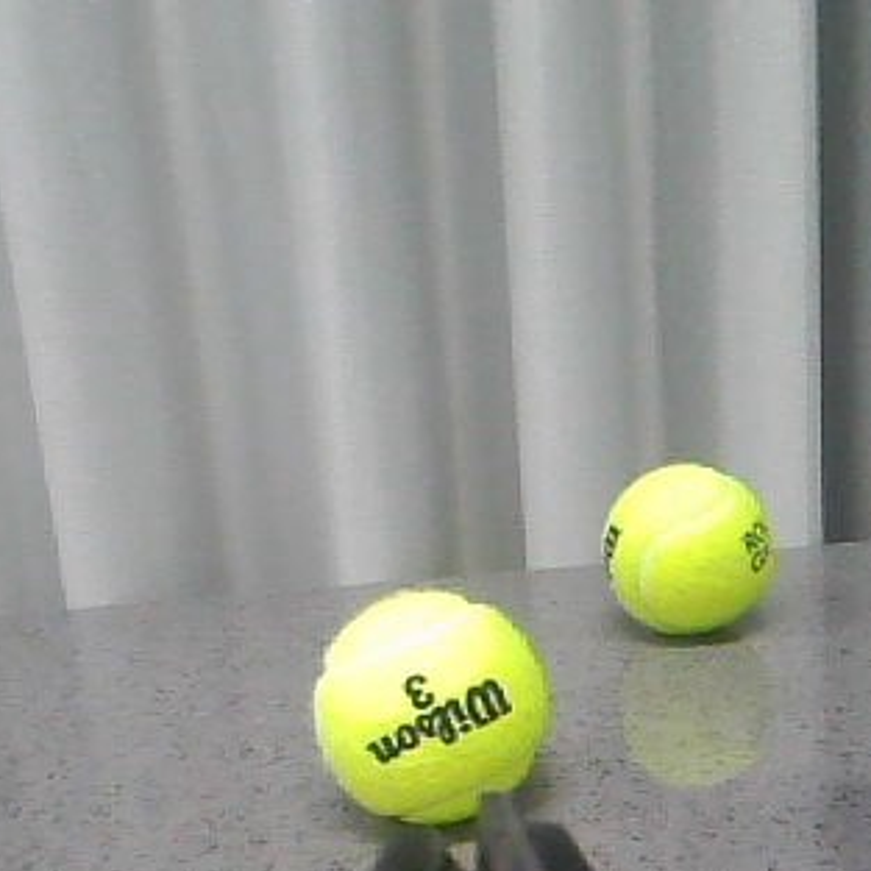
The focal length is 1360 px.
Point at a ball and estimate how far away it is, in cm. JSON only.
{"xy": [432, 683], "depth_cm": 37.0}
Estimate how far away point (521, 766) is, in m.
0.39
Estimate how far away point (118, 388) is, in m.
0.66
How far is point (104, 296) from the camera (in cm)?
64.3
